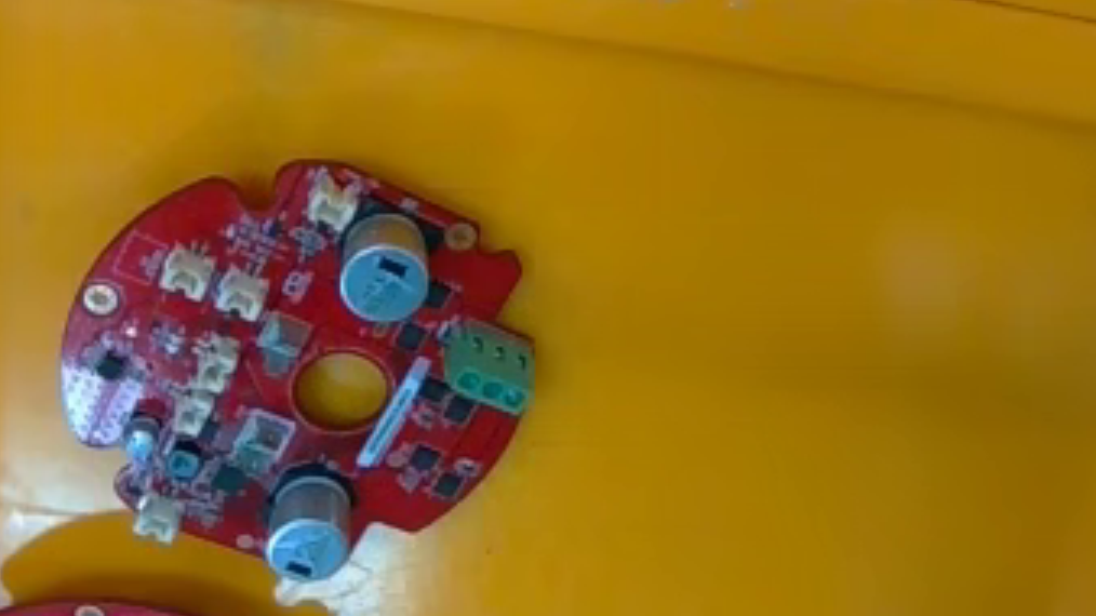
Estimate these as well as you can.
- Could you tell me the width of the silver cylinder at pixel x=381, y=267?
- 1.5 centimetres
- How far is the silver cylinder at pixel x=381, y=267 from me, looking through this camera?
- 23.3 centimetres
